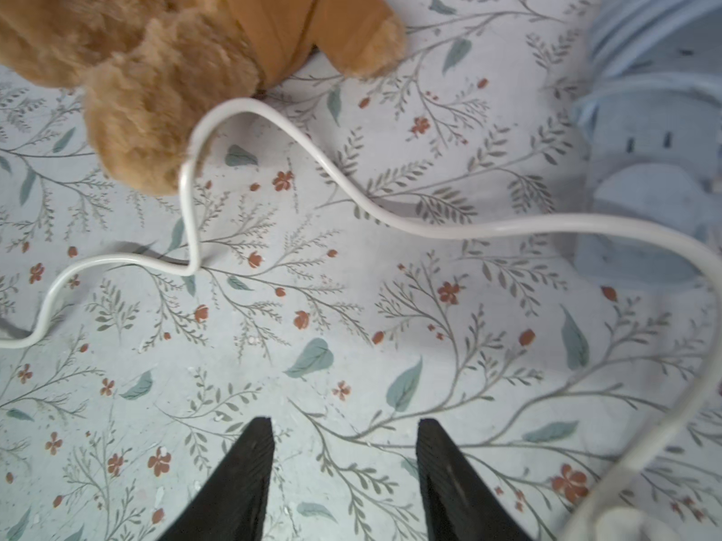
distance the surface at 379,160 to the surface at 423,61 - 83mm
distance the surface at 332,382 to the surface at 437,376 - 65mm
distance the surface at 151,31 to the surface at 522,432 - 292mm
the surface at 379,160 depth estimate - 222mm
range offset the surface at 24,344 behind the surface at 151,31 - 77mm
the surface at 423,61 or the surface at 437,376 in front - The surface at 437,376
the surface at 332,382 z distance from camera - 194mm
